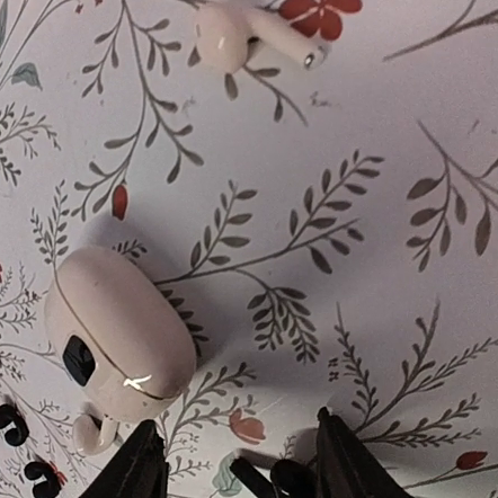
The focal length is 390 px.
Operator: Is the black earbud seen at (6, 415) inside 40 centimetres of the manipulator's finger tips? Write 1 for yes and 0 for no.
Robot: 1
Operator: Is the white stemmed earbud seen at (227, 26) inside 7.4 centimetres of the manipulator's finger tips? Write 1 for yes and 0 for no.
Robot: 0
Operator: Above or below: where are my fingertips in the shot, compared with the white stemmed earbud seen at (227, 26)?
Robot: below
